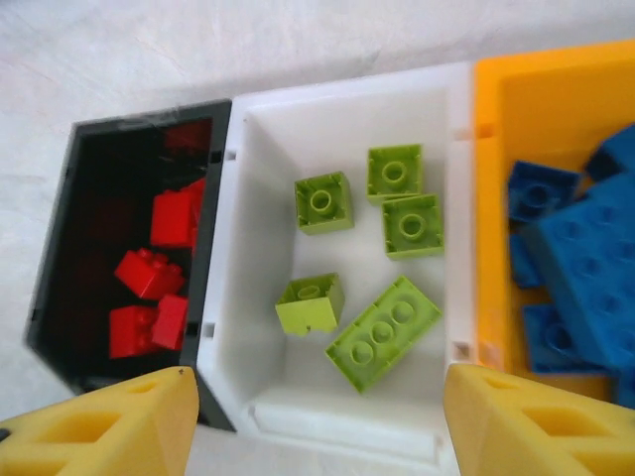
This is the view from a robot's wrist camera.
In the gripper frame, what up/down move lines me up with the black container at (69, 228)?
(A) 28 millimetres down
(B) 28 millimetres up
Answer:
(A) 28 millimetres down
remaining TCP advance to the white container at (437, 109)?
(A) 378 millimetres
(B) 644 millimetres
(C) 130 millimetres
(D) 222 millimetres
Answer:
(C) 130 millimetres
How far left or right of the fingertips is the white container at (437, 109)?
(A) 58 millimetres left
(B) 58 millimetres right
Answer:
(B) 58 millimetres right
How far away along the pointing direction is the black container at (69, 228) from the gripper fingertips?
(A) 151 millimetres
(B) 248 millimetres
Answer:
(A) 151 millimetres
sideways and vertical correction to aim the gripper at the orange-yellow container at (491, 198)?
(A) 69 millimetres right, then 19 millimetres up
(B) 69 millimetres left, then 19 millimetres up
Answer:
(A) 69 millimetres right, then 19 millimetres up
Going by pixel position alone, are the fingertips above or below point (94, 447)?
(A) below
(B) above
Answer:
(B) above
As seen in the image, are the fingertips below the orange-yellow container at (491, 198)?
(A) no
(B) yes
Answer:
(B) yes
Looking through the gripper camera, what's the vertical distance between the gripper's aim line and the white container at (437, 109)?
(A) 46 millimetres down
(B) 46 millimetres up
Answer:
(B) 46 millimetres up
